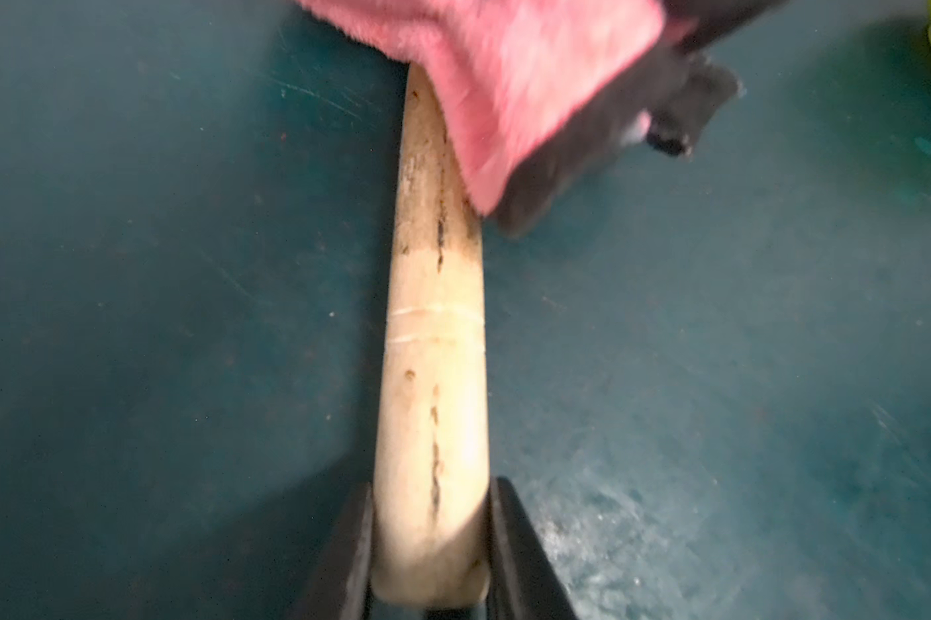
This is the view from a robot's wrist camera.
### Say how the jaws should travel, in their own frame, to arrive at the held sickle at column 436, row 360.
Right: 0.1 cm, up: 3.2 cm and forward: 0.9 cm.

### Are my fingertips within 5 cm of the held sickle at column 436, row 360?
Yes.

